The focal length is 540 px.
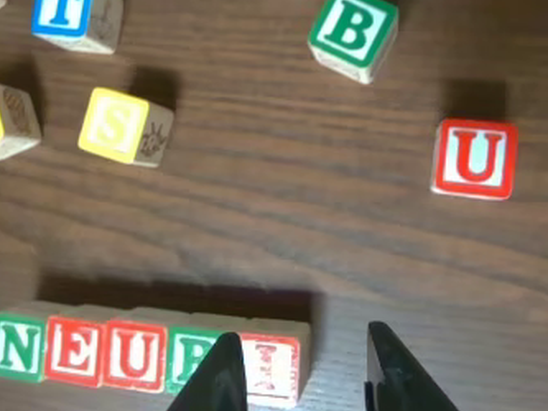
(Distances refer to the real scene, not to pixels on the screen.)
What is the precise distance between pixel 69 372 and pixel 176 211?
90mm

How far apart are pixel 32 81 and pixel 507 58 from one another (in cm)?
24.6

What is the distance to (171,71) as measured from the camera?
275mm

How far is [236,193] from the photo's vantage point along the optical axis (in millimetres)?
267

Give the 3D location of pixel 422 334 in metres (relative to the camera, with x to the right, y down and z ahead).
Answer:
(0.068, 0.059, 0.247)

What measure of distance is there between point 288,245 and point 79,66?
0.486ft

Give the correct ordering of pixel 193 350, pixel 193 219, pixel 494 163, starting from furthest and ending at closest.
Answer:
pixel 193 219 > pixel 193 350 > pixel 494 163

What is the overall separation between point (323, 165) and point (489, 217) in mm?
80

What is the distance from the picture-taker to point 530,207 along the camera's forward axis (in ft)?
0.775

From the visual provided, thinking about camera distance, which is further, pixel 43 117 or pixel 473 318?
pixel 43 117

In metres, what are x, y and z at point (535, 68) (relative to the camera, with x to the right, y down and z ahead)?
(0.119, -0.062, 0.235)

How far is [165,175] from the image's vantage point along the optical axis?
0.276m

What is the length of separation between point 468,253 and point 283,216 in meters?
0.088

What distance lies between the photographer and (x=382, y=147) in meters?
0.251

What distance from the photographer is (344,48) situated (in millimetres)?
225

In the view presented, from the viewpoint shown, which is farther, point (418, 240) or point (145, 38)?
point (145, 38)

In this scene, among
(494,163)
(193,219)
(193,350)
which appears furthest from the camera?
(193,219)

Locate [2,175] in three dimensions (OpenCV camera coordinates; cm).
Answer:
(-14.9, -1.7, 29.7)

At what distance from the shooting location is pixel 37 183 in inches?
11.51

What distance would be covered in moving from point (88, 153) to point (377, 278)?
163mm

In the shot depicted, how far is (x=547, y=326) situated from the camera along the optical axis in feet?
0.771

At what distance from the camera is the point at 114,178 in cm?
28.2

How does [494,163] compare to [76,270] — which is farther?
[76,270]
